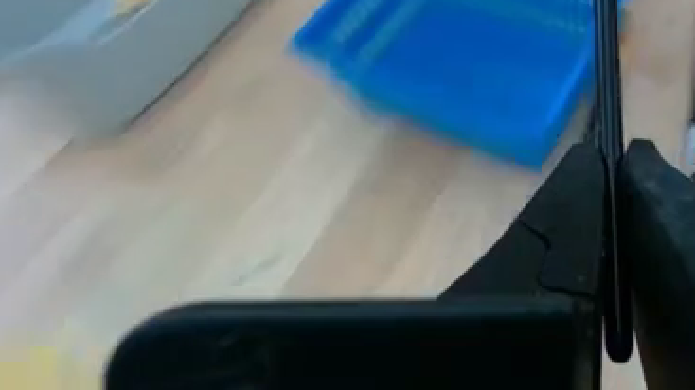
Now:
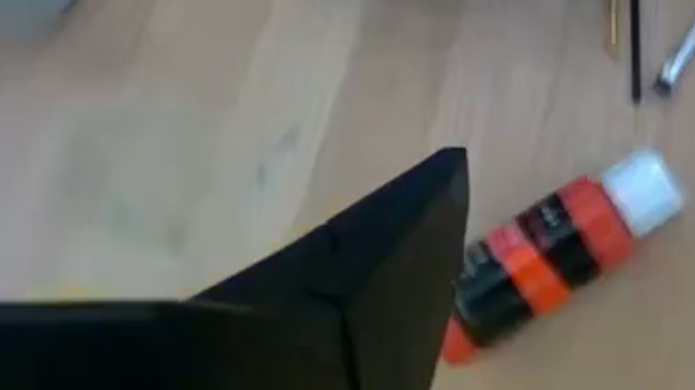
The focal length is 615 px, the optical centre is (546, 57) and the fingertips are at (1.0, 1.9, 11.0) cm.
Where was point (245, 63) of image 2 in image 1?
[255, 192]
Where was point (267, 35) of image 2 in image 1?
[281, 172]
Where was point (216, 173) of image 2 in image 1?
[197, 280]
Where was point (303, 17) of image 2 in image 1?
[315, 164]
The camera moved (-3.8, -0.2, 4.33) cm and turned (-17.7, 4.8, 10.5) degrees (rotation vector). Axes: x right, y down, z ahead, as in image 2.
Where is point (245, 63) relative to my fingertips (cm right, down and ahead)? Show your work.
Match in image 1: (255, 192)
Lens distortion: small
Corrected for the turn = (255, 192) rotated by (17.7, -4.8, -10.5) degrees = (213, 58)
Parallax in x = 213 - 245 = -32 px
Pixels from centre = 213 - 546 = -333 px
Depth = (focal length * move right - pixels from centre * move ahead) / parallax = (615 * (-3.8) - (-333) * 4.33) / (-32) = (-2337 - (-1441.89)) / (-32) = -895.11 / (-32) = 28.0 cm
Right of the camera = (x - centre x) * depth / focal length = (245 - 546) * 28.0 / 615 = -13.7 cm
Down from the camera = (y - centre y) * depth / focal length = (63 - 57) * 28.0 / 615 = 0.3 cm
Offset = (right, down, depth) - fingertips = (-13.7, 0.3, 28.0) - (1.0, 1.9, 11.0) = (-14.7, -1.6, 17.0) cm
Between the fingers? no
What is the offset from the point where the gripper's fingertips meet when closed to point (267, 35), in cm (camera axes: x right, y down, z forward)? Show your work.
Match in image 1: (281, 172)
Lens distortion: small
Corrected for the turn = (281, 172) rotated by (17.7, -4.8, -10.5) degrees = (233, 34)
Parallax in x = 233 - 267 = -34 px
Pixels from centre = 233 - 546 = -313 px
Depth = (focal length * move right - pixels from centre * move ahead) / parallax = (615 * (-3.8) - (-313) * 4.33) / (-34) = (-2337 - (-1355.29)) / (-34) = -981.71 / (-34) = 28.9 cm
Right of the camera = (x - centre x) * depth / focal length = (267 - 546) * 28.9 / 615 = -13.1 cm
Down from the camera = (y - centre y) * depth / focal length = (35 - 57) * 28.9 / 615 = -1.0 cm
Offset = (right, down, depth) - fingertips = (-13.1, -1.0, 28.9) - (1.0, 1.9, 11.0) = (-14.1, -2.9, 17.9) cm
Between the fingers? no
